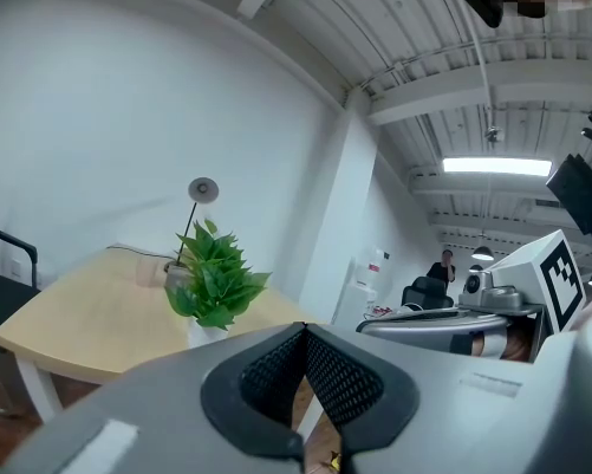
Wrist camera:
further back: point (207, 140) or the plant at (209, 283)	point (207, 140)
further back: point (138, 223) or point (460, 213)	point (460, 213)
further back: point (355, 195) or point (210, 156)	point (355, 195)
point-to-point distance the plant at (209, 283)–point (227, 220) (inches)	37.6
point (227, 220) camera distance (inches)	46.6
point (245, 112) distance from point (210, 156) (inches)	16.9
